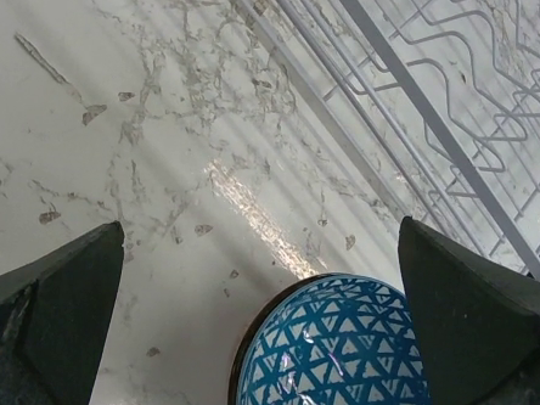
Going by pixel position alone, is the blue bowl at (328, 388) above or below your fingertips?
below
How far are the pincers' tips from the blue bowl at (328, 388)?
11 cm
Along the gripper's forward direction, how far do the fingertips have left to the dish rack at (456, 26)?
26 cm
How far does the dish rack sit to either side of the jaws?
right: 16 cm
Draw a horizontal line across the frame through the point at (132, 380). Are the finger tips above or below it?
above
